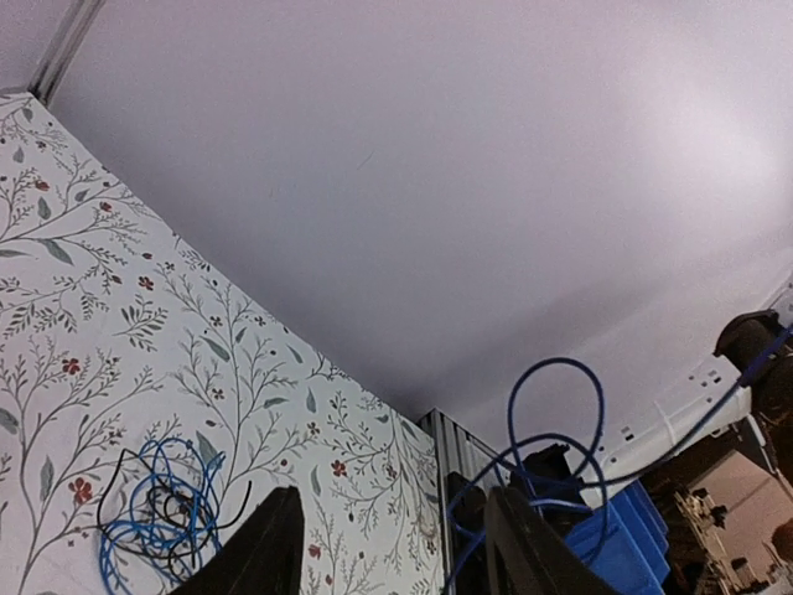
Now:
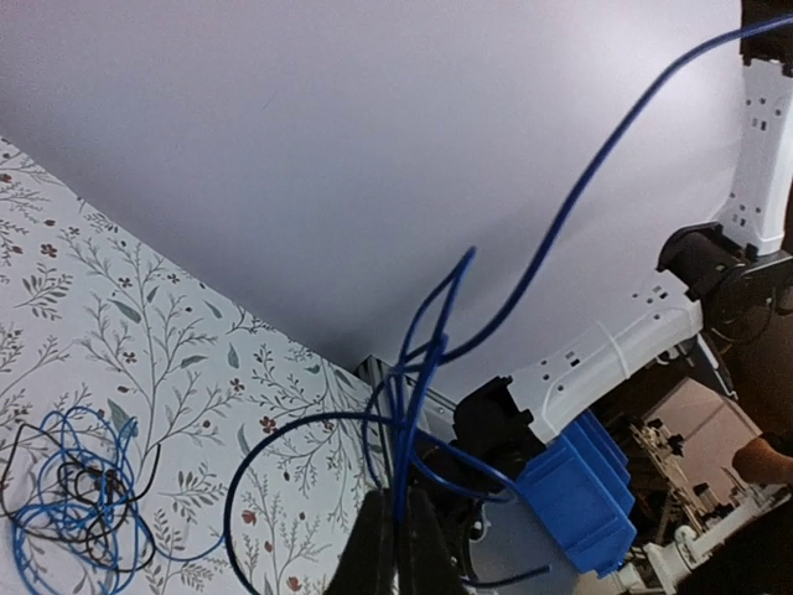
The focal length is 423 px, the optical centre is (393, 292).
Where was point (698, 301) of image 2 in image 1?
[748, 388]
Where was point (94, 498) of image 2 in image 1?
[179, 521]
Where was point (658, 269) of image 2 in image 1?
[715, 354]
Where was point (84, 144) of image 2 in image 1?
[181, 181]
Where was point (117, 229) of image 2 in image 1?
[209, 268]
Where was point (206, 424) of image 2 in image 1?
[283, 463]
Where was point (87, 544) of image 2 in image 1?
[169, 561]
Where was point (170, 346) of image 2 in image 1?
[255, 386]
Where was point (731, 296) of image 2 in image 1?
[780, 383]
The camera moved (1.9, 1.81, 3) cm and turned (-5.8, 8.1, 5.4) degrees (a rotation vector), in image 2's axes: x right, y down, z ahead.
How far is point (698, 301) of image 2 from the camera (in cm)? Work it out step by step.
In image 1: (748, 388)
Lens distortion: too large to triangulate
Estimated depth ~ 30.7 cm
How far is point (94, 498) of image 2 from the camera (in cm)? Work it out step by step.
In image 1: (179, 521)
Lens distortion: too large to triangulate
Estimated depth ~ 18.3 cm
